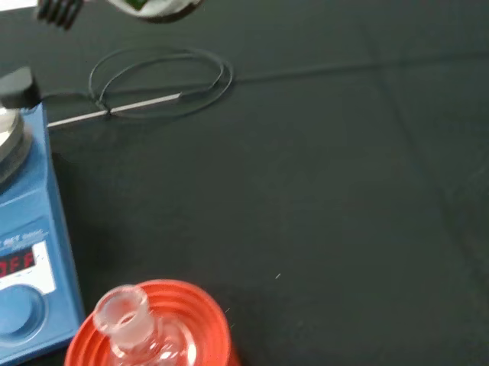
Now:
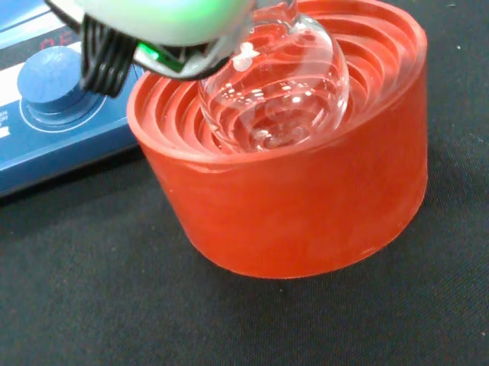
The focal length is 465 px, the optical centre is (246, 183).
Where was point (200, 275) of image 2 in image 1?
out of view
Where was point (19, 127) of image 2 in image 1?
out of view
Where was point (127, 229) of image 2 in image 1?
out of view
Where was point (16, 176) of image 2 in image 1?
out of view
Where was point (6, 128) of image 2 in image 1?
out of view
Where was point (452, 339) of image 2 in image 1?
out of view
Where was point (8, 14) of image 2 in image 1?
out of view
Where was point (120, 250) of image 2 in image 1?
out of view
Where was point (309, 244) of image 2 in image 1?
out of view
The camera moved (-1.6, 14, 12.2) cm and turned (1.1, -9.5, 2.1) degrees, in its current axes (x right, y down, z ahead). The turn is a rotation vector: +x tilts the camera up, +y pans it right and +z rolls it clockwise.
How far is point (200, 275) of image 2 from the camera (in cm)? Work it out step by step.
Match in image 1: out of view, so can't triangulate
Depth by eye ≈ 15.8 cm
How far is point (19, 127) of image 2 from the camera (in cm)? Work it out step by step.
Match in image 1: out of view, so can't triangulate
Depth by eye ≈ 20.5 cm
